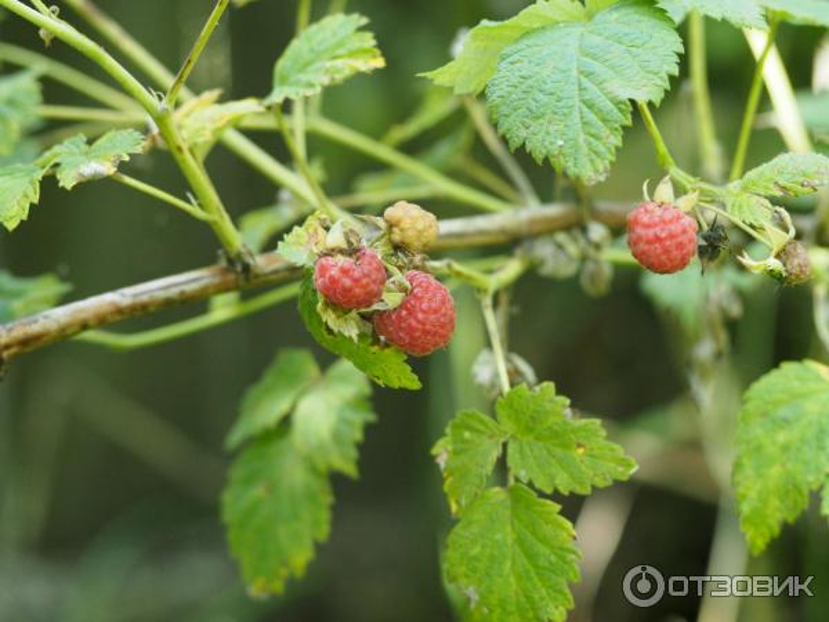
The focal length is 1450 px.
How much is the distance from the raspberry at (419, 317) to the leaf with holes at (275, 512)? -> 5.1 inches.
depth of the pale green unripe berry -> 10.9 inches.
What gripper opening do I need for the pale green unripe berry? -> 0.4 inches.
